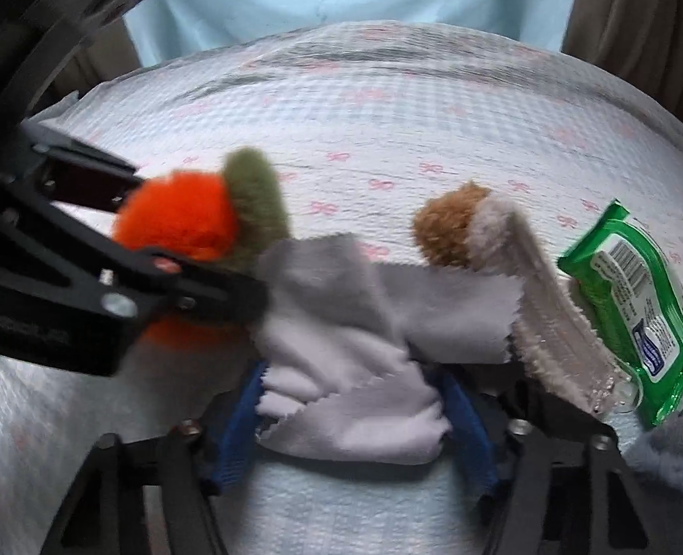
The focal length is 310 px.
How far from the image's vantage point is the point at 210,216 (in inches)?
3.50

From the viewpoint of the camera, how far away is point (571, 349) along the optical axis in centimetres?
9.1

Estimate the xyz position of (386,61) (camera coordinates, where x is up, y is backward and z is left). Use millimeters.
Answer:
(255, -296, -51)

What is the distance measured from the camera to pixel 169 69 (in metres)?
0.42

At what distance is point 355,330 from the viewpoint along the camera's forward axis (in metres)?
0.10

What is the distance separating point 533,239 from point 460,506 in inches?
3.89

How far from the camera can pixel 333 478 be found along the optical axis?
93 millimetres

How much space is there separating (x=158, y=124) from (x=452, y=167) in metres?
0.31

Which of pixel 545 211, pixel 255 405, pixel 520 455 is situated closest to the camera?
pixel 520 455

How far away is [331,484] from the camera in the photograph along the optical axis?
0.09 metres

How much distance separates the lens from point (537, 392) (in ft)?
0.26

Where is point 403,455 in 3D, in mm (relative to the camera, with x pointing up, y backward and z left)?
(-57, -85, -19)

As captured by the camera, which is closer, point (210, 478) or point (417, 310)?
point (210, 478)

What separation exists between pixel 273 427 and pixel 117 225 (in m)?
0.09

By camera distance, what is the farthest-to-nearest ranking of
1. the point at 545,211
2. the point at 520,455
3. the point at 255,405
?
1. the point at 545,211
2. the point at 255,405
3. the point at 520,455

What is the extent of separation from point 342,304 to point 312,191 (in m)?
0.10

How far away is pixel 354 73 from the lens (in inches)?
11.32

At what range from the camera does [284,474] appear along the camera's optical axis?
0.309 ft

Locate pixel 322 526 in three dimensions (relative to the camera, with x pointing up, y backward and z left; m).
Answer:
(-0.088, -0.083, 0.008)

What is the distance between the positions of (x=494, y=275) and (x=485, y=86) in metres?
0.30

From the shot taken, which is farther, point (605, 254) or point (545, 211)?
point (545, 211)

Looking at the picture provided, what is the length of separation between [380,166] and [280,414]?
0.15m

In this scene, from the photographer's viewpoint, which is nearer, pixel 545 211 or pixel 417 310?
pixel 417 310
